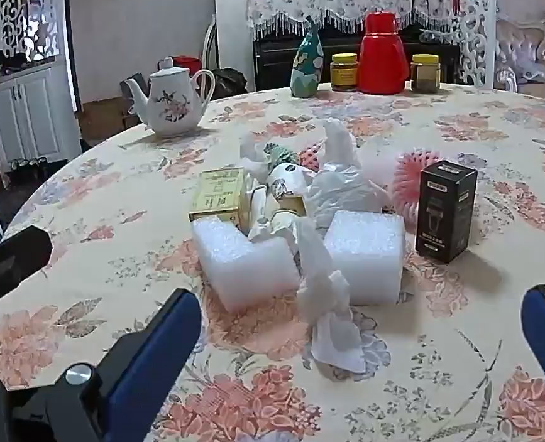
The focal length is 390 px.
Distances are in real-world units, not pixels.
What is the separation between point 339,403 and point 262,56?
256.4cm

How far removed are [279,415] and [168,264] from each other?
214 mm

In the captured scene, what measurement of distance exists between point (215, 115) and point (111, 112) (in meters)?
3.44

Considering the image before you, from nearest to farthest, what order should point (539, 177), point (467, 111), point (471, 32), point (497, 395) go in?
point (497, 395) < point (539, 177) < point (467, 111) < point (471, 32)

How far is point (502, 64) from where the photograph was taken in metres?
2.51

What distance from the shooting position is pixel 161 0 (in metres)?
3.47

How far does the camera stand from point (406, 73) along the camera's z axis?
99.6 cm

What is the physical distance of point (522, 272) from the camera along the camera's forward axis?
0.970 ft

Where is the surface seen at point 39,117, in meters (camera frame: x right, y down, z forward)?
(-2.134, -0.822, 2.911)

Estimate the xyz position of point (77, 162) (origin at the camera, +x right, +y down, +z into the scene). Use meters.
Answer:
(-0.424, -0.109, 0.749)

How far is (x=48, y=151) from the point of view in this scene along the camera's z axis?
10.133ft

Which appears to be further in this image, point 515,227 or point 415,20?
point 415,20

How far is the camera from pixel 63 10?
3304 mm

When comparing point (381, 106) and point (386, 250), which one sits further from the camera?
point (381, 106)

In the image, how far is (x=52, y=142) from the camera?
10.023ft

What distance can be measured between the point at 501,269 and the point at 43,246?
0.35 metres

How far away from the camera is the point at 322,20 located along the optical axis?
249.5 centimetres

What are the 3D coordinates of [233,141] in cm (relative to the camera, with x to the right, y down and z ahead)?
(-7.9, -15.2, 74.5)

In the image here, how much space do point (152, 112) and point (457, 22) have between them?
265.0 cm

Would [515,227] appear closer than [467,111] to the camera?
Yes

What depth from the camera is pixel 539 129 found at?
65.0cm

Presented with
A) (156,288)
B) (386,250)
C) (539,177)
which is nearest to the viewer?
(386,250)

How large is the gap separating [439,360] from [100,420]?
0.23 meters
